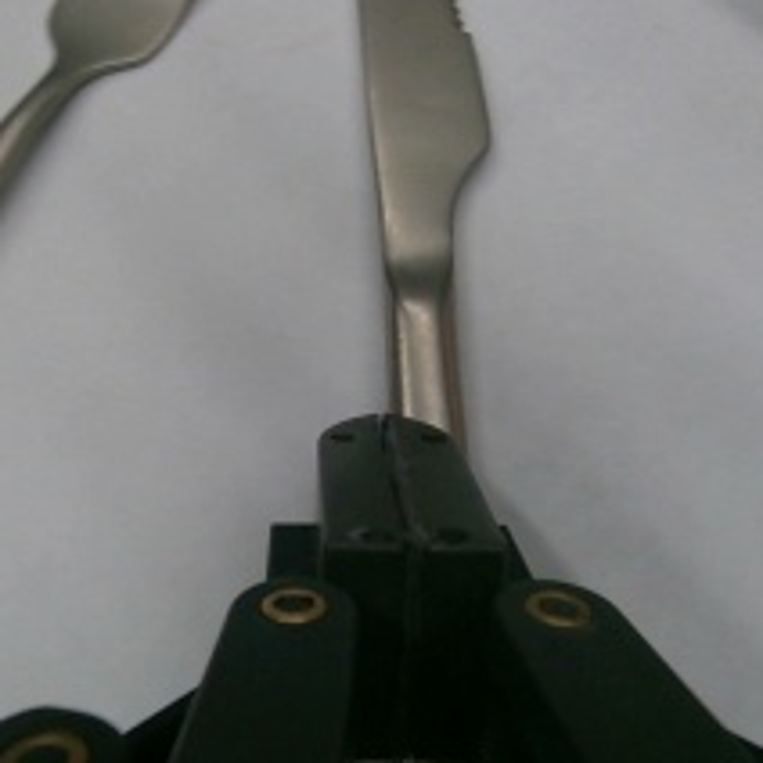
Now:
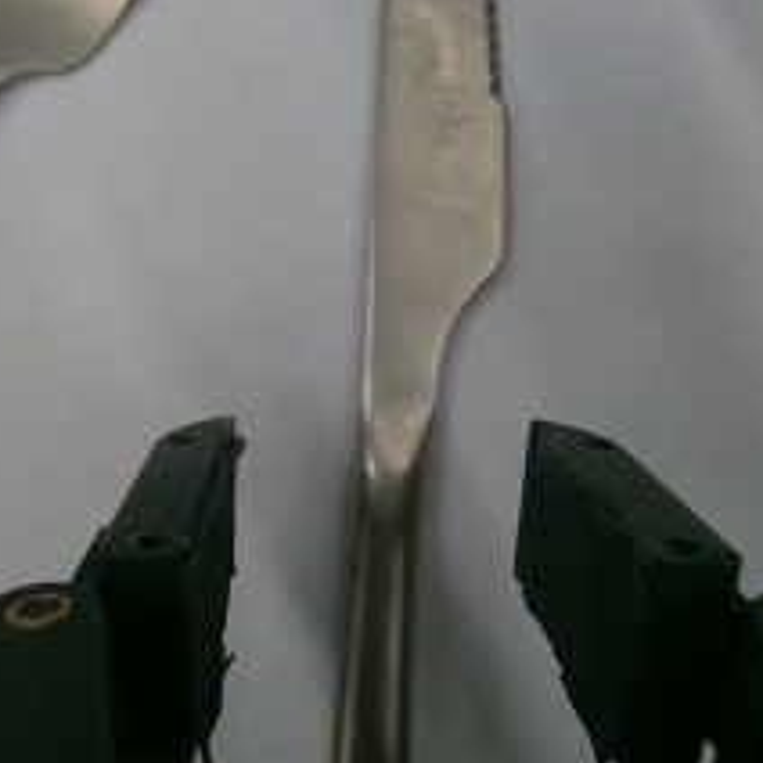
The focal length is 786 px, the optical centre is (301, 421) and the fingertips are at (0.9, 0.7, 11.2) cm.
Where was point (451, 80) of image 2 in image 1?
[422, 21]
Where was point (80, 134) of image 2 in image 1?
[160, 105]
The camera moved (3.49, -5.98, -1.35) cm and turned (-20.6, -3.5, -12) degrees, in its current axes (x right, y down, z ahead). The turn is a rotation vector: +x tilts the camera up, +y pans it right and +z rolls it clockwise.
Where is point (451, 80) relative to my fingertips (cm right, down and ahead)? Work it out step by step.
Match in image 1: (422, 21)
Lens distortion: small
Corrected for the turn = (422, 21) rotated by (20.6, 3.5, 12) degrees = (662, -391)
Parallax in y = -391 - 80 = -471 px
Pixels from centre = -391 - 421 = -812 px
Depth = (focal length * move down - pixels from centre * move ahead) / parallax = (786 * (-5.98) - (-812) * (-1.35)) / (-471) = (-4700.28 - 1096.2) / (-471) = -5796.48 / (-471) = 12.3 cm
Right of the camera = (x - centre x) * depth / focal length = (451 - 301) * 12.3 / 786 = 2.3 cm
Down from the camera = (y - centre y) * depth / focal length = (80 - 421) * 12.3 / 786 = -5.3 cm
From the fingertips = (right, down, depth) - fingertips = (2.3, -5.3, 12.3) - (0.9, 0.7, 11.2) = (1.4, -6.0, 1.1) cm
Between the fingers? no
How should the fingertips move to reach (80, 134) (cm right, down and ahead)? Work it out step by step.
Match in image 1: (160, 105)
Lens distortion: small
Corrected for the turn = (160, 105) rotated by (20.6, 3.5, 12) degrees = (300, -319)
Parallax in y = -319 - 134 = -453 px
Pixels from centre = -319 - 421 = -740 px
Depth = (focal length * move down - pixels from centre * move ahead) / parallax = (786 * (-5.98) - (-740) * (-1.35)) / (-453) = (-4700.28 - 999) / (-453) = -5699.28 / (-453) = 12.6 cm
Right of the camera = (x - centre x) * depth / focal length = (80 - 301) * 12.6 / 786 = -3.5 cm
Down from the camera = (y - centre y) * depth / focal length = (134 - 421) * 12.6 / 786 = -4.6 cm
From the fingertips = (right, down, depth) - fingertips = (-3.5, -4.6, 12.6) - (0.9, 0.7, 11.2) = (-4.4, -5.3, 1.4) cm
Between the fingers? no
